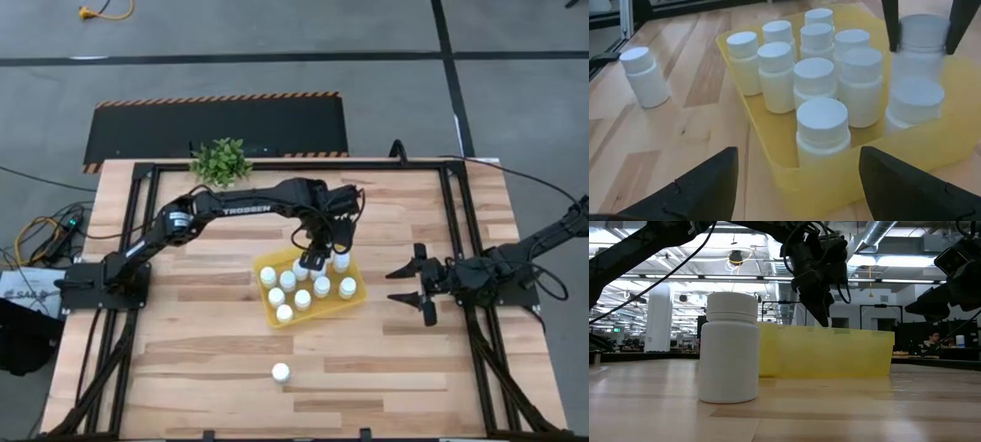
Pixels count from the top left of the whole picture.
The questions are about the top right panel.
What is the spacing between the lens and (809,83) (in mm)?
247

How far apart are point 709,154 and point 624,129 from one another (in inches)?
5.11

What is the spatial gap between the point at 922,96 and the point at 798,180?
10.6 centimetres

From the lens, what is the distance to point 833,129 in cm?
19.1

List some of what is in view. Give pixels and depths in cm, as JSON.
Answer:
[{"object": "white bottles", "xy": [822, 127], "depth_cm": 19.1}]

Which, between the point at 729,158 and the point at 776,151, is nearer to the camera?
the point at 729,158

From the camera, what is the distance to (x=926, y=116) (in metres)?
0.204

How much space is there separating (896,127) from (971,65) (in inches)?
3.47

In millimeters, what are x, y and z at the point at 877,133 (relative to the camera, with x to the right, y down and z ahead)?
(89, 22, 279)

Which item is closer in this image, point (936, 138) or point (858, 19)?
point (936, 138)

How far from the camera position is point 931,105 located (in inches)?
7.78

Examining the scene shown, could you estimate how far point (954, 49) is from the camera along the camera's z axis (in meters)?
0.212

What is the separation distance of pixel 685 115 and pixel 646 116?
54mm

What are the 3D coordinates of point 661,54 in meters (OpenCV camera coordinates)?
(-0.225, -0.101, 0.508)

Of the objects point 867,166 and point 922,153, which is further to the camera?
point 922,153

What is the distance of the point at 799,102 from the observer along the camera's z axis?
0.861 ft

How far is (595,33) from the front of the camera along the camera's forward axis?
0.672 meters

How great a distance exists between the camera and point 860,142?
0.899 ft
